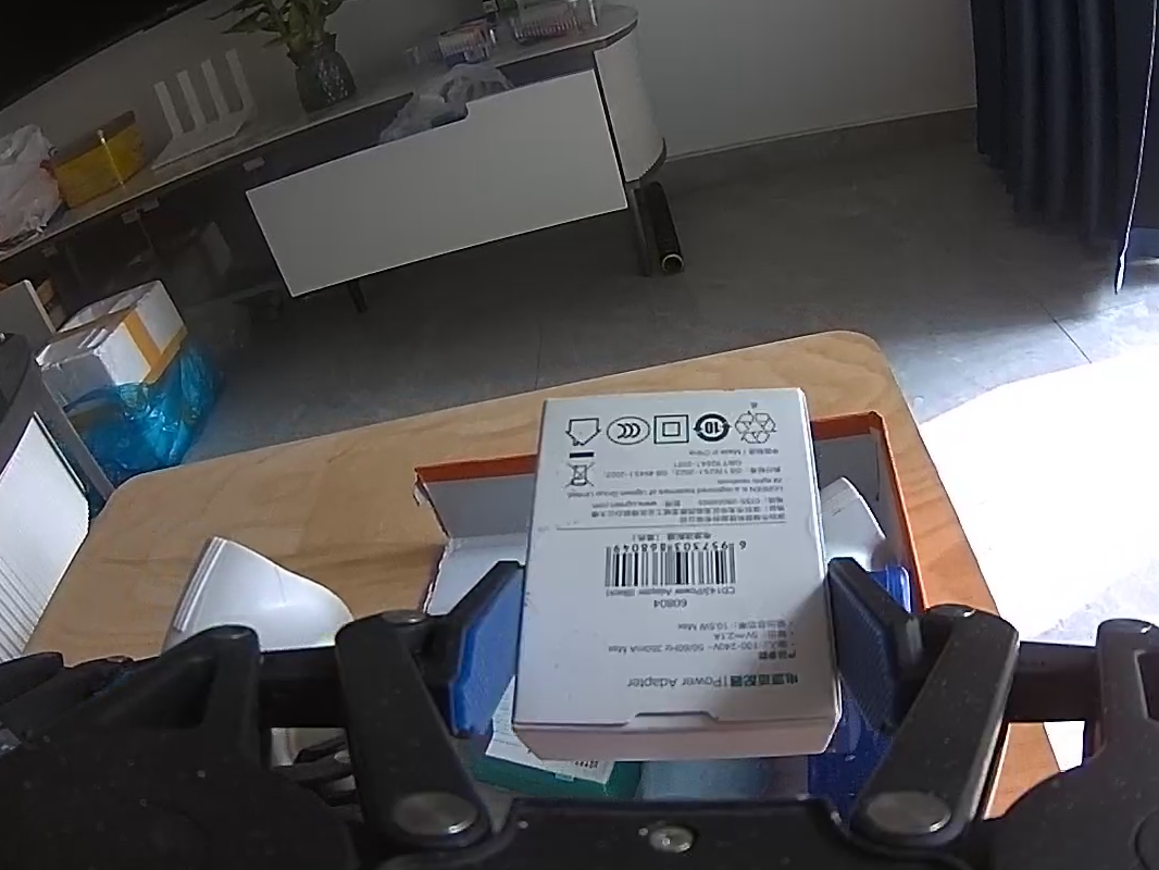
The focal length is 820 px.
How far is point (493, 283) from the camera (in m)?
1.545
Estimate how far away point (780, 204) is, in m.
1.562
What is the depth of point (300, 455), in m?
0.514
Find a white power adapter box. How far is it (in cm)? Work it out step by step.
Location: (674, 620)
Endpoints: (525, 580), (824, 571)
Apparent size = √((824 - 525)² + (580 - 571)²) = 299 px
Real size ≈ 4.8 cm
Distance = focal length × real size / apparent size = 820 × 4.8 / 299 = 13.2 cm
